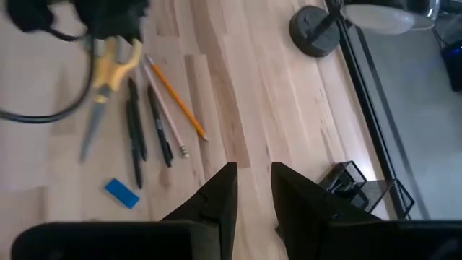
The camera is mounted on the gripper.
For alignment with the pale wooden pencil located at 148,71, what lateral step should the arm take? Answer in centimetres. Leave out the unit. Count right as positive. -16.4
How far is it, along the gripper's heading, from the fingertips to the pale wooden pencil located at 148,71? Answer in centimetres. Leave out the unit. 32.7
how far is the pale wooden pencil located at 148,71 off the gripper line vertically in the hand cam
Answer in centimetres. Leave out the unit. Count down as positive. -0.9
